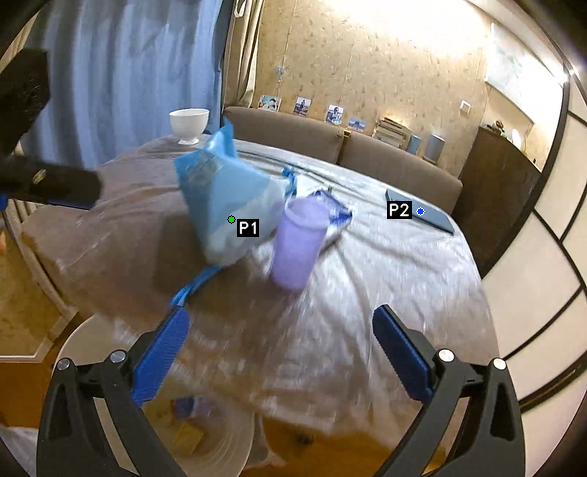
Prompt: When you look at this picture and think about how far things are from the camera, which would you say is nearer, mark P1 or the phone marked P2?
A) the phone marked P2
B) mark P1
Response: B) mark P1

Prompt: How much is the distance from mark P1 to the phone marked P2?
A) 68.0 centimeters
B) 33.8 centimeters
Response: B) 33.8 centimeters

